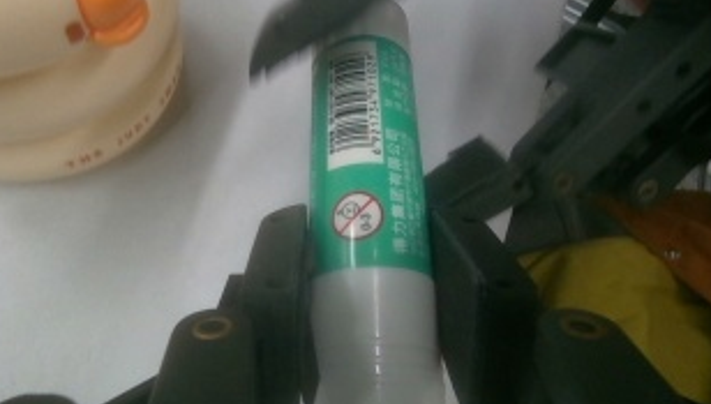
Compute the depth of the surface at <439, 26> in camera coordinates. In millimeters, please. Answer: 242
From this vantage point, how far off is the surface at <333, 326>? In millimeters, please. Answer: 76
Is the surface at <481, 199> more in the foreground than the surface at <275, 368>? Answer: No.
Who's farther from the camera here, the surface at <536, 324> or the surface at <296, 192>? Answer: surface at <296, 192>
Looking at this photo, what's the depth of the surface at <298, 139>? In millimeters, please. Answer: 204
